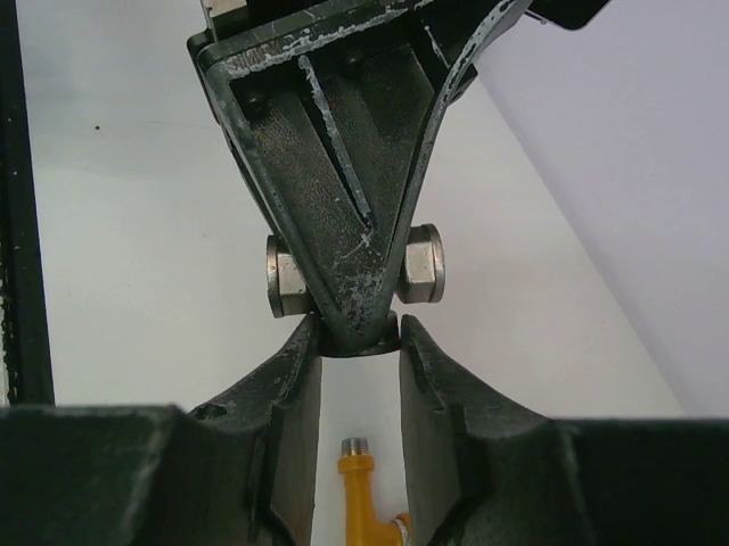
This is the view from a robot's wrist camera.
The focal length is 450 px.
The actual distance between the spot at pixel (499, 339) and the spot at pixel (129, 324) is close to 36.5cm.
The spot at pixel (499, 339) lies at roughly 49.4cm from the camera.
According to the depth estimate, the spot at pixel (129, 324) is 31.2cm from the camera.
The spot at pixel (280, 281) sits 13.1cm from the camera.
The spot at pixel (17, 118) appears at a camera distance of 35.3cm.
